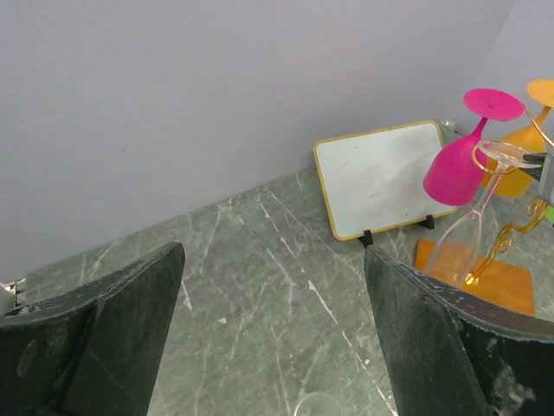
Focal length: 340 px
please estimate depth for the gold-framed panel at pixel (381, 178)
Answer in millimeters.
717 mm

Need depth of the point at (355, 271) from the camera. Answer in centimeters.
67.3 cm

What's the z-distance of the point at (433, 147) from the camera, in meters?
0.747 m

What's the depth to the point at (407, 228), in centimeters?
73.8 cm

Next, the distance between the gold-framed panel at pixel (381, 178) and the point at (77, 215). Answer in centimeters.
61.0 cm

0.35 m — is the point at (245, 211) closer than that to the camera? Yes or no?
no

